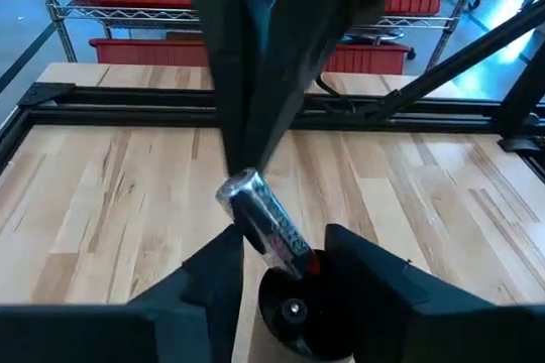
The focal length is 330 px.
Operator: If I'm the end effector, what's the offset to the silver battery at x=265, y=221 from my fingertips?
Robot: left by 0.8 centimetres, then up by 1.4 centimetres, then back by 1.4 centimetres
